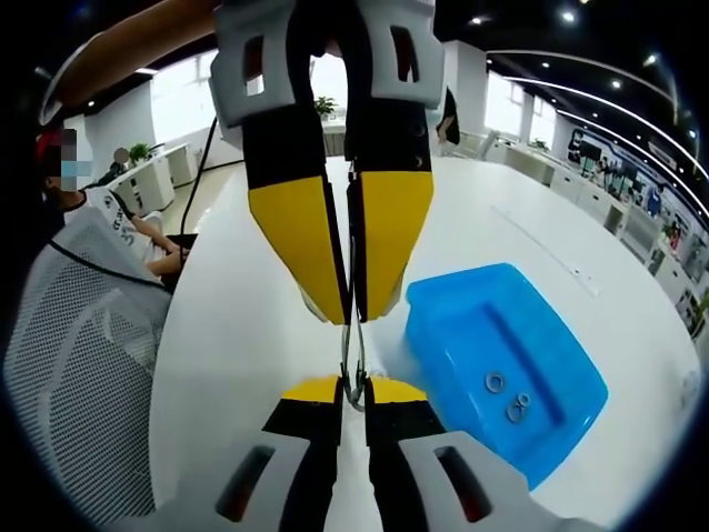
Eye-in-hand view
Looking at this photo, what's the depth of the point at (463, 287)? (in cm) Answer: 18.7 centimeters
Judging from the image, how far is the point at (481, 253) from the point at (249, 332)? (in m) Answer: 0.305 meters
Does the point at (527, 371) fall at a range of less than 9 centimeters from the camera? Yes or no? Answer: no
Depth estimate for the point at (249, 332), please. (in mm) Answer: 194 millimeters
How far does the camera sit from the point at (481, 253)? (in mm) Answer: 297 millimeters
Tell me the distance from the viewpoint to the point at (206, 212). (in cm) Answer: 214.2 centimeters
